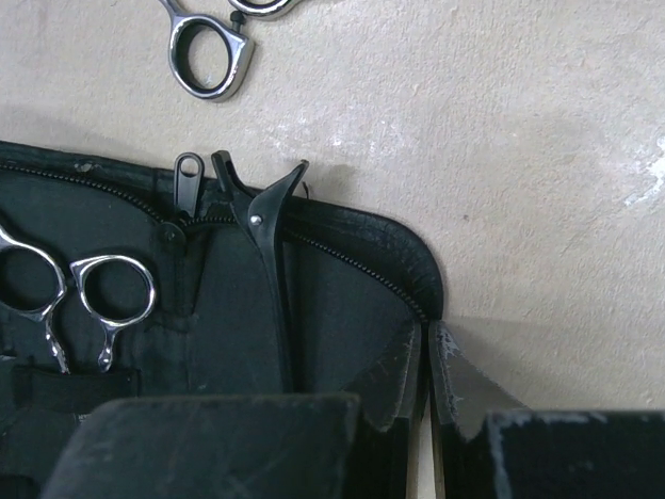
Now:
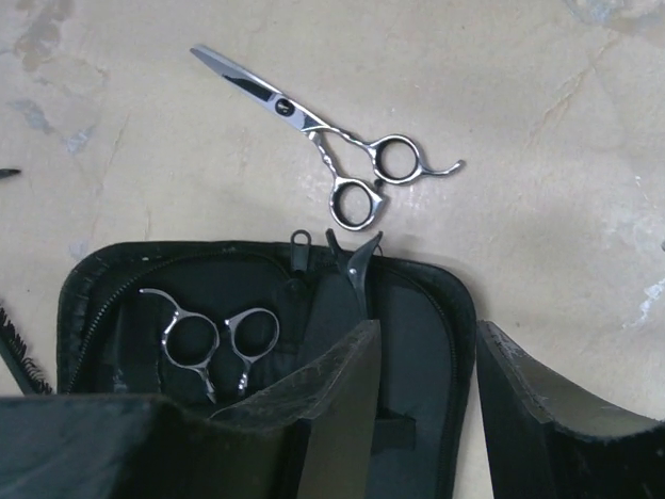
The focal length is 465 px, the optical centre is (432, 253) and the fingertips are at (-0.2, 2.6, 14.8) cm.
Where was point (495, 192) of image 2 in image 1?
[414, 11]
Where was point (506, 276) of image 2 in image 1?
[444, 144]
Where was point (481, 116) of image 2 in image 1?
out of view
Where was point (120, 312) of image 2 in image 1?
out of view
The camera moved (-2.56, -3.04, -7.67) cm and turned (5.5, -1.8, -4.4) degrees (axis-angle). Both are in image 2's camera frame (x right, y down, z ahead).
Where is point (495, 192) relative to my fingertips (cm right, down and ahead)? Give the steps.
In image 1: (414, 11)
Lens distortion: small
Corrected for the turn = (414, 11) rotated by (-5.5, 1.8, 4.4) degrees = (445, 65)
Shift in y = 65 - 192 = -127 px
Pixels from centre = 65 - 253 = -188 px
Depth = (focal length * move down - pixels from centre * move ahead) / shift = (465 * (-3.04) - (-188) * (-7.67)) / (-127) = (-1413.6 - 1441.96) / (-127) = -2855.56 / (-127) = 22.5 cm
Right of the camera = (x - centre x) * depth / focal length = (495 - 432) * 22.5 / 465 = 3.0 cm
Down from the camera = (y - centre y) * depth / focal length = (192 - 253) * 22.5 / 465 = -3.0 cm
Offset = (right, down, depth) - fingertips = (3.0, -3.0, 22.5) - (-0.2, 2.6, 14.8) = (3.2, -5.6, 7.7) cm
If I closed now, would that point be between the fingertips? no
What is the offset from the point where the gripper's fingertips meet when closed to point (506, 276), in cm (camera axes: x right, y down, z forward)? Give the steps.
In image 1: (444, 144)
Lens distortion: small
Corrected for the turn = (444, 144) rotated by (-5.5, 1.8, 4.4) degrees = (465, 192)
Shift in y = 192 - 276 = -84 px
Pixels from centre = 192 - 253 = -61 px
Depth = (focal length * move down - pixels from centre * move ahead) / shift = (465 * (-3.04) - (-61) * (-7.67)) / (-84) = (-1413.6 - 467.87) / (-84) = -1881.47 / (-84) = 22.4 cm
Right of the camera = (x - centre x) * depth / focal length = (506 - 432) * 22.4 / 465 = 3.6 cm
Down from the camera = (y - centre y) * depth / focal length = (276 - 253) * 22.4 / 465 = 1.1 cm
Offset = (right, down, depth) - fingertips = (3.6, 1.1, 22.4) - (-0.2, 2.6, 14.8) = (3.8, -1.5, 7.6) cm
If I closed now, would that point be between the fingertips? no
